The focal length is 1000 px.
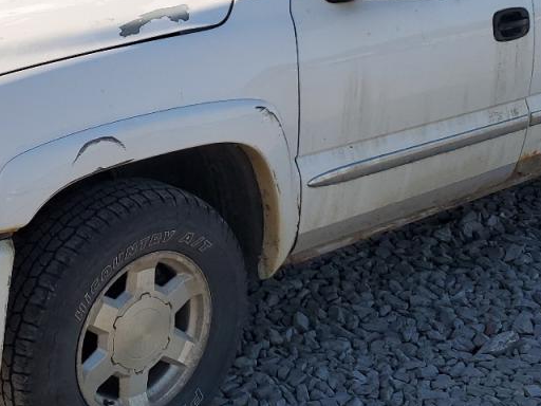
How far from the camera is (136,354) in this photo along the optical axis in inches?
116

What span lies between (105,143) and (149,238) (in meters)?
0.32

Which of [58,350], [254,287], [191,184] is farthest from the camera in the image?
[254,287]

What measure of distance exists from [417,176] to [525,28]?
0.77 m

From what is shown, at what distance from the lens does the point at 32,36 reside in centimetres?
268

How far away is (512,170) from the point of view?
416 cm

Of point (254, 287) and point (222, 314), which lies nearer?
point (222, 314)

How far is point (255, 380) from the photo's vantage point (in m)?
3.52

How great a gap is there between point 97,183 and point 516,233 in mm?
2766

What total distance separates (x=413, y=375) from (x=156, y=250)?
4.11ft

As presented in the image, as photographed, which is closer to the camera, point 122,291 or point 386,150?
point 122,291

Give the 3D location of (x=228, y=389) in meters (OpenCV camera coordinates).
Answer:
(-0.15, 0.63, 3.46)

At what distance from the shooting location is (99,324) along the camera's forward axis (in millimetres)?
2809

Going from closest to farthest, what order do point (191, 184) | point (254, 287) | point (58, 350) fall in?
1. point (58, 350)
2. point (191, 184)
3. point (254, 287)

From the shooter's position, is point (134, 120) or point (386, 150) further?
point (386, 150)

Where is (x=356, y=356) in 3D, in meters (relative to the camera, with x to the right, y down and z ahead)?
(0.31, 0.56, 3.74)

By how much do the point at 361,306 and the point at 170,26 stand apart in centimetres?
171

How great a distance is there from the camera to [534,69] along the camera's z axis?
13.1ft

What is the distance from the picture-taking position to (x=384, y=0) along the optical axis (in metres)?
3.35

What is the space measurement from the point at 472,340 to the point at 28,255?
6.41ft

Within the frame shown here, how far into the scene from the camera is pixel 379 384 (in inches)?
141

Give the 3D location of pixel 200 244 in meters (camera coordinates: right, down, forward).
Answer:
(-0.21, 0.12, 2.94)

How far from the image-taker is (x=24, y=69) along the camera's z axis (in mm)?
2534
